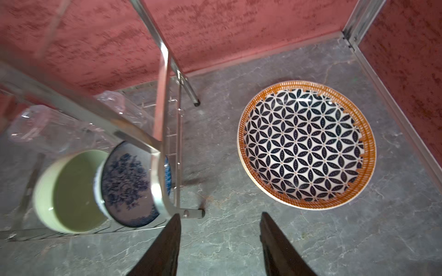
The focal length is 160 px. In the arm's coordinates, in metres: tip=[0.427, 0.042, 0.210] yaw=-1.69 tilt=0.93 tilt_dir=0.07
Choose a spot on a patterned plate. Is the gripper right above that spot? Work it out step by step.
Patterned plate: at (306, 145)
Going straight down, the gripper lands at: (244, 216)
Error right in the image ≈ 0.118 m
Error up in the image ≈ 0.105 m
Image right, in the arm's axes = (cos(yaw), sin(yaw)) = (cos(-1.69), sin(-1.69)) = (-0.119, -0.993)
Image up, in the arm's axes = (-sin(yaw), cos(yaw)) = (0.993, -0.119)
Move = error right · image right + error up · image up = 0.118 · (-0.119, -0.993) + 0.105 · (0.993, -0.119) = (0.090, -0.130) m
New position = tip + move = (0.427, 0.042) + (0.090, -0.130) = (0.517, -0.088) m
Distance to move = √(0.090² + (-0.130)²) = 0.158 m
Lined up (within 0.02 m)? 0.158 ≥ 0.02, so no
